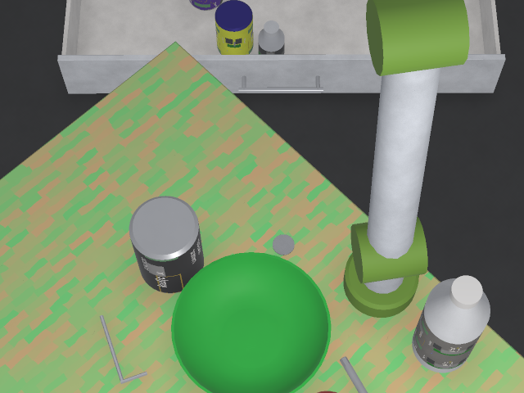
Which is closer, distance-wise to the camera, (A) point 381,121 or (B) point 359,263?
(A) point 381,121

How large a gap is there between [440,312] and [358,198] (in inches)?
39.94

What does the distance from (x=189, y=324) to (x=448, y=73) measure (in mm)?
1073

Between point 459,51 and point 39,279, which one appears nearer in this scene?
point 459,51

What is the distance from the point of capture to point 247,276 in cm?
122.0

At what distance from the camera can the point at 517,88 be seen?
7.171 feet

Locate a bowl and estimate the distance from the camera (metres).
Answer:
(250, 326), 1.210 metres

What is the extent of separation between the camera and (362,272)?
111.7cm

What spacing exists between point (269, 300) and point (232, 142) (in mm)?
208

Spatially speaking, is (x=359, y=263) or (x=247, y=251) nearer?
(x=359, y=263)

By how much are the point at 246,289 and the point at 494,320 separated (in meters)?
0.883

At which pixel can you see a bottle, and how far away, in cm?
[450, 323], 107.2 cm

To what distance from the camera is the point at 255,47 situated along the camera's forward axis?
2212mm

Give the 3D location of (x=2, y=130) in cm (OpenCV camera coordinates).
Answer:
(-51.5, -13.1, 215.2)

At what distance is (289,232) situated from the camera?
1262mm

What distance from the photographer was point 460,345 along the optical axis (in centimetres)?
110.2

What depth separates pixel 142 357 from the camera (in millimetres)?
1200

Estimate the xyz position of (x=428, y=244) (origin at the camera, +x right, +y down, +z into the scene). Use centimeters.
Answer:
(31.3, 9.0, 204.3)

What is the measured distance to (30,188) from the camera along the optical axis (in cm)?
128.9
